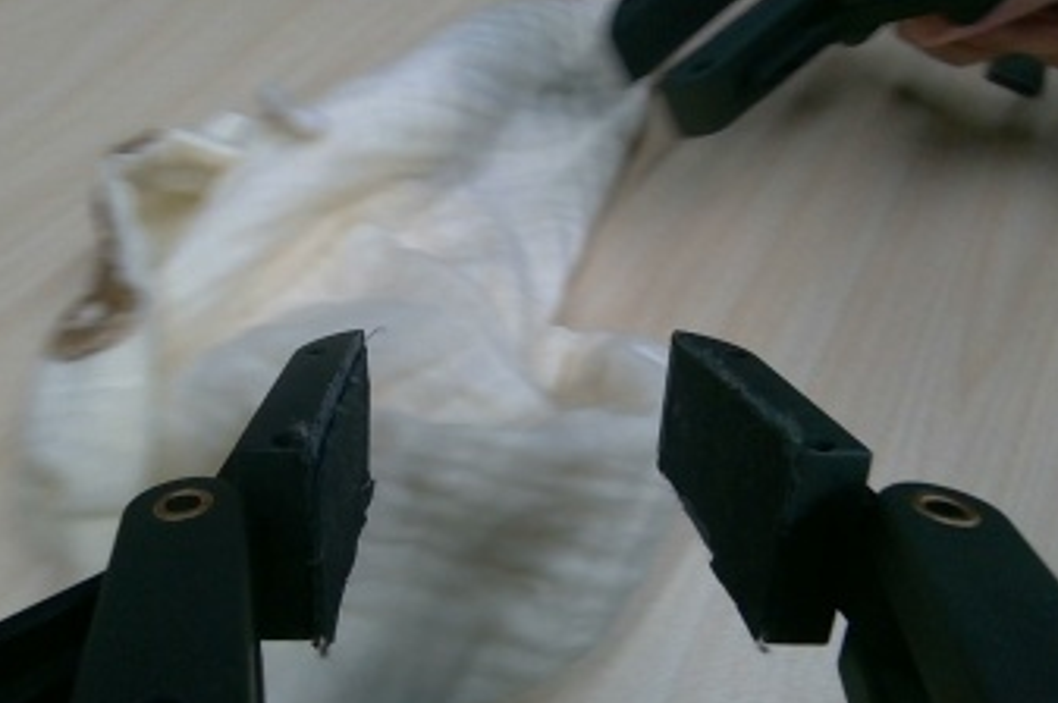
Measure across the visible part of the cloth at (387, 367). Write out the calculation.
Real size: about 15.3 cm
Endpoints: (32, 397), (651, 345)
Size in the image = sqrt((651 - 32)^2 + (397 - 345)^2) = 621 px
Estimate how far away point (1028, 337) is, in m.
0.208
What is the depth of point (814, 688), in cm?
15.0
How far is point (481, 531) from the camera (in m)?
0.150
